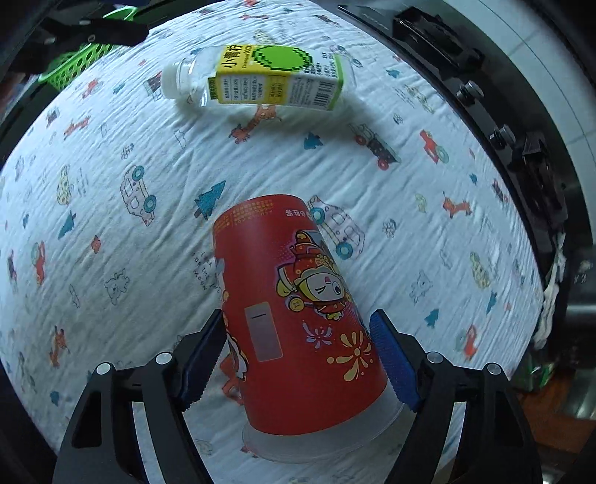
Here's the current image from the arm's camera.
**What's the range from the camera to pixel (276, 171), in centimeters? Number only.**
16.4

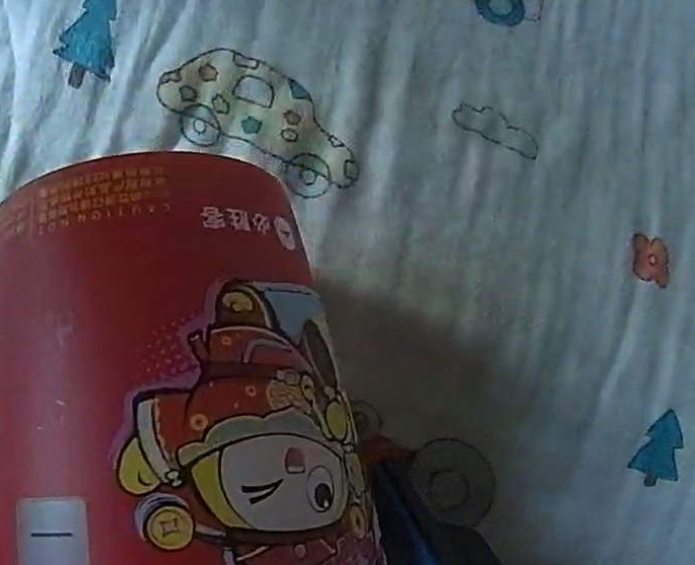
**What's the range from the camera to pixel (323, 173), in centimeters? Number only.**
14.0

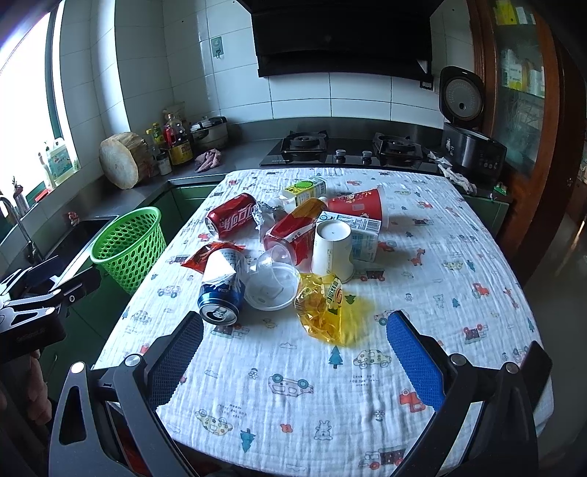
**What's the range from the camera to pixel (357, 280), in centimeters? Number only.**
35.5

